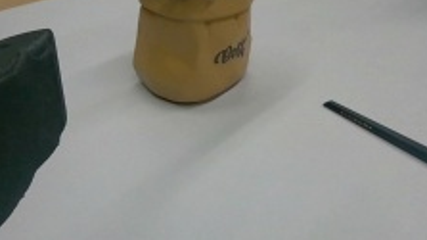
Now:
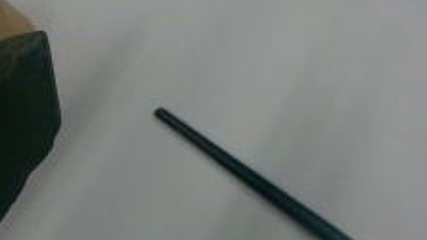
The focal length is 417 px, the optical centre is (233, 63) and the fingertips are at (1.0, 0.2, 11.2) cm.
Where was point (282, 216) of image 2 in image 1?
[423, 164]
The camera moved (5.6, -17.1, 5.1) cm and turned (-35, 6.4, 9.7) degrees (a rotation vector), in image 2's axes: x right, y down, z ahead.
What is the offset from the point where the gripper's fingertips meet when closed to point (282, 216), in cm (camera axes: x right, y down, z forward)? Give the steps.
Same point in image 1: (423, 164)
Lens distortion: small
Corrected for the turn = (423, 164) rotated by (35, -6.4, -9.7) degrees = (371, -130)
Parallax in y = -130 − 216 = -346 px
Pixels from centre = -130 − 63 = -193 px
Depth = (focal length × move down − pixels from centre × move ahead) / parallax = (417 × (-17.1) − (-193) × 5.1) / (-346) = (-7130.7 − (-984.3)) / (-346) = -6146.4 / (-346) = 17.8 cm
Right of the camera = (x − centre x) × depth / focal length = (282 − 233) × 17.8 / 417 = 2.1 cm
Down from the camera = (y − centre y) × depth / focal length = (216 − 63) × 17.8 / 417 = 6.5 cm
From the fingertips = (right, down, depth) − fingertips = (2.1, 6.5, 17.8) − (1.0, 0.2, 11.2) = (1.1, 6.3, 6.6) cm
Between the fingers? no
